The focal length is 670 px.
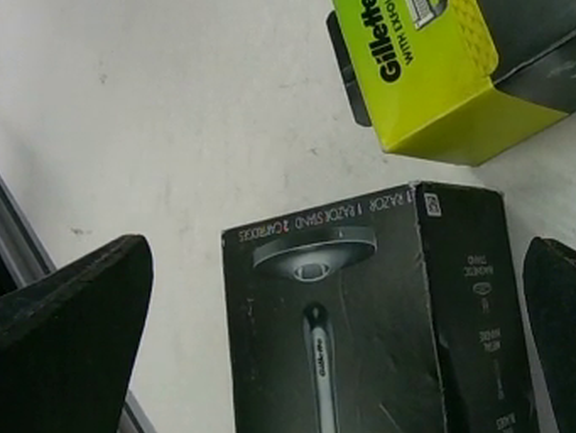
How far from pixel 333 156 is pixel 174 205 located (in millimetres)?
123

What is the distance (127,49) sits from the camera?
17.06 inches

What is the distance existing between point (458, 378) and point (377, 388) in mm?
26

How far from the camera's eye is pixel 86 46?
1.556 feet

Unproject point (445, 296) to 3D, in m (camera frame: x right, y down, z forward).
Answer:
(0.047, 0.024, 0.199)

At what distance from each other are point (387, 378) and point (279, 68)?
0.574 ft

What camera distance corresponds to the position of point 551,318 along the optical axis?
0.414 feet

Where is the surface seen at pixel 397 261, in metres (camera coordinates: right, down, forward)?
(0.034, 0.013, 0.204)

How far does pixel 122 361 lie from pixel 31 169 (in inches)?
16.93

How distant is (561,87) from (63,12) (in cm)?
41.8

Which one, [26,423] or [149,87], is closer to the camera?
[26,423]

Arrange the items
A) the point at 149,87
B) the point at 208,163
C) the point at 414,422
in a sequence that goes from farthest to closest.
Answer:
the point at 149,87 → the point at 208,163 → the point at 414,422

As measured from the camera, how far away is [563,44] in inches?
6.60

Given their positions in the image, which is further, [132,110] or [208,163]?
[132,110]

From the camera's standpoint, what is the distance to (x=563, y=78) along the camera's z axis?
7.32 inches

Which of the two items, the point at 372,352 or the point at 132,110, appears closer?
the point at 372,352

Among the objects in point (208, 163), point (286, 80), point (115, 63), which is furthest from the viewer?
point (115, 63)

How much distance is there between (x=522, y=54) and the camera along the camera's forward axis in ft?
0.576

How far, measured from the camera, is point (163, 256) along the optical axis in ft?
1.283

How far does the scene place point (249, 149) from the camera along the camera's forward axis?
34.0cm

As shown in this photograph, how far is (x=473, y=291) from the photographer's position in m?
0.209

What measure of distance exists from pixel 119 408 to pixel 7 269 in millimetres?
446

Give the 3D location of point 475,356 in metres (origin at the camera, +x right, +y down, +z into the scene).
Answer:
(0.057, 0.042, 0.202)
